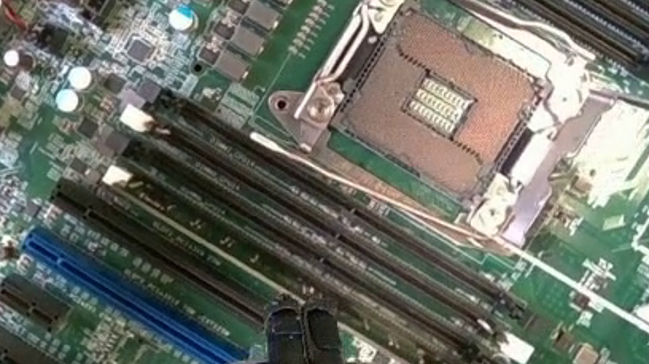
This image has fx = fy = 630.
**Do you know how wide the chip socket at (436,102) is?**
The chip socket at (436,102) has a width of 58 millimetres.

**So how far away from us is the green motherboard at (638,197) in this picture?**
From the lens, the green motherboard at (638,197) is about 216 millimetres away.

